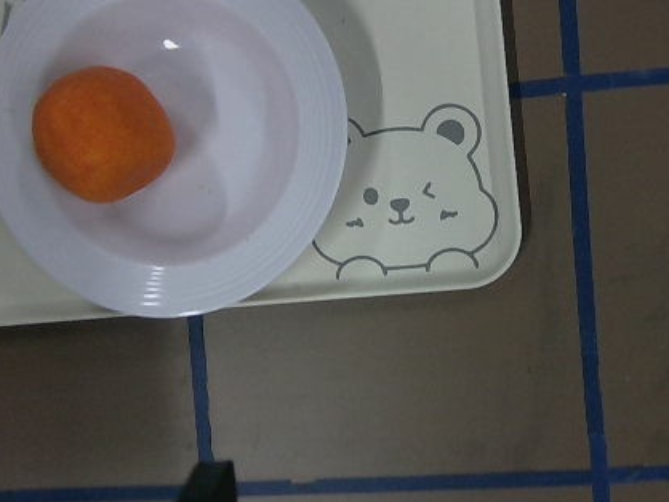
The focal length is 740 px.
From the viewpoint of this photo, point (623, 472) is 44.3 cm away.
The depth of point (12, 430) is 51.8 cm.
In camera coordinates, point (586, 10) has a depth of 41.8 cm.
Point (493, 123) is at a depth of 43.4 cm.
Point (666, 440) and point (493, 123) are 21.6 cm apart.
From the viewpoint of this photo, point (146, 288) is 48.0 cm away.
